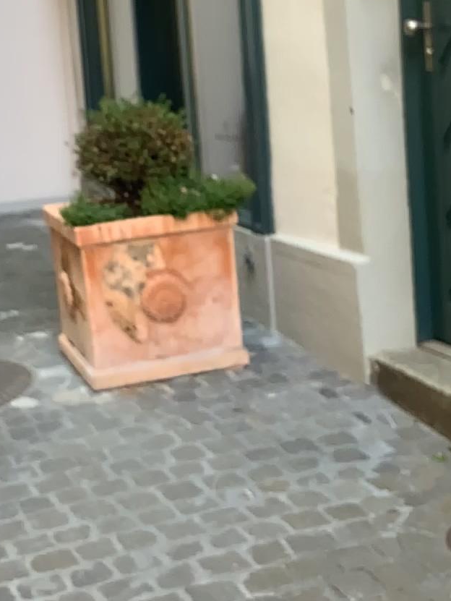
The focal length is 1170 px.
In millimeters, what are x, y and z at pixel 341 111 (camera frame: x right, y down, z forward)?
(360, -587, 3647)

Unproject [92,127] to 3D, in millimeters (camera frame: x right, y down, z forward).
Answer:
(-458, -597, 3995)

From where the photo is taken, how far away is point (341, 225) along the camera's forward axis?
3.74m

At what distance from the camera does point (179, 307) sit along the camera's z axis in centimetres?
395

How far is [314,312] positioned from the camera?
162 inches

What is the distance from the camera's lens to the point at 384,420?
3.51 metres

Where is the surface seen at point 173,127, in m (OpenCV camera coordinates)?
(-0.17, -0.59, 3.96)

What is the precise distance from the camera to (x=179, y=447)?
339 cm

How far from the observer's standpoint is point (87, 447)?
135 inches

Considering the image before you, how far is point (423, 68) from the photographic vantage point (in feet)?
12.3

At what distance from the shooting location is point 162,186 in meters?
3.91

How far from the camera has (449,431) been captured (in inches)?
130
